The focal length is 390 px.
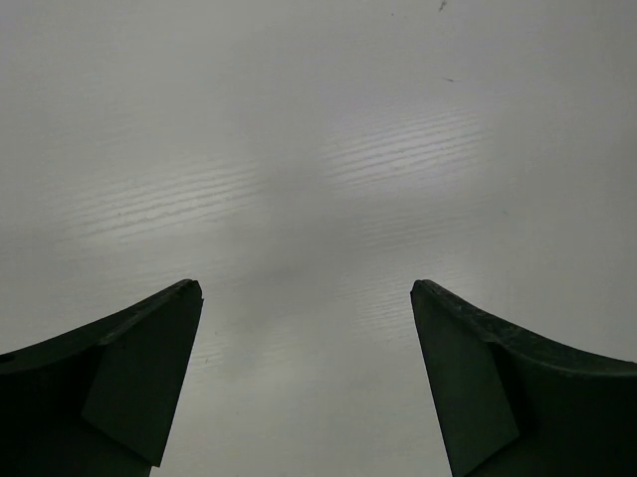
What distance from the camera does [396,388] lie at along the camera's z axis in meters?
0.298

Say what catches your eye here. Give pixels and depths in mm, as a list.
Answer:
- bare white bench (318, 149): 266 mm

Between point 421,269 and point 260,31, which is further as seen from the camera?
point 421,269

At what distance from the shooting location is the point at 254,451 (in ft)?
0.957

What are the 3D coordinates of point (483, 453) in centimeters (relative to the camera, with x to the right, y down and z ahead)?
(3.6, 4.7, 8.7)

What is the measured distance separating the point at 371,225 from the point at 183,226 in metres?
0.130

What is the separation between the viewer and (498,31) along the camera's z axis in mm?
269

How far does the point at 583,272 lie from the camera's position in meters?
0.302

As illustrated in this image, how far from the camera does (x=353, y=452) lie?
301mm

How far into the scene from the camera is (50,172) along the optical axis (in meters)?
0.249

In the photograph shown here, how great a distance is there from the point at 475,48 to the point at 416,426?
285mm

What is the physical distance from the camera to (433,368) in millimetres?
125

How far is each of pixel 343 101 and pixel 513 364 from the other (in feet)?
0.742

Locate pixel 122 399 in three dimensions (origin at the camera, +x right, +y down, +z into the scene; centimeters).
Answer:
(-4.7, 3.7, 9.1)

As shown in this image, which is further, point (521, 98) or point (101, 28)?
point (521, 98)

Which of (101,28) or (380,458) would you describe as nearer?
(101,28)

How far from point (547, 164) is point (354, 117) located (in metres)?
0.149

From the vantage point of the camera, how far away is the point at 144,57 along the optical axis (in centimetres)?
24.6
